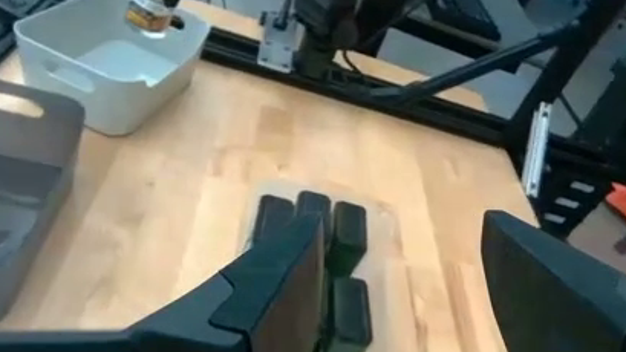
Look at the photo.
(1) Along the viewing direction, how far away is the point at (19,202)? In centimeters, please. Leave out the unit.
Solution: 46.2
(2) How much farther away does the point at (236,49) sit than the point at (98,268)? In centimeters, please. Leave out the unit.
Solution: 31.6
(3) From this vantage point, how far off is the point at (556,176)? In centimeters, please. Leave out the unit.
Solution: 85.8
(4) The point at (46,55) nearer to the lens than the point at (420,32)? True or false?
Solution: true
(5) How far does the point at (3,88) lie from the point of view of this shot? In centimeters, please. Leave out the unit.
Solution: 45.5
